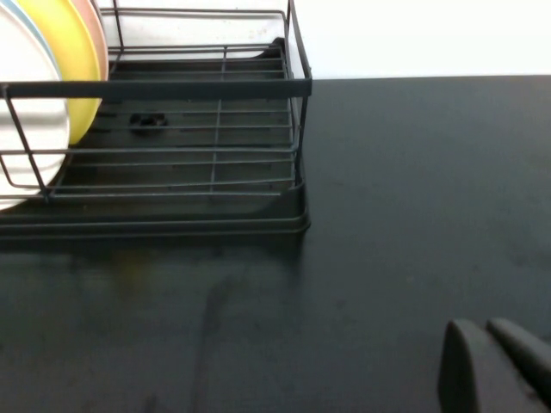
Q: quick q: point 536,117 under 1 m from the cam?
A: Yes
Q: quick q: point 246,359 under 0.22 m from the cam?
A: No
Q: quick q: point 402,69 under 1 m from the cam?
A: Yes
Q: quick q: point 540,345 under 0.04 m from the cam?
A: No
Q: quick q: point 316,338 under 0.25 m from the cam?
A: No
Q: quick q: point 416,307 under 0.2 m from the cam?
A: No
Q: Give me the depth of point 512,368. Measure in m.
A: Approximately 0.093 m
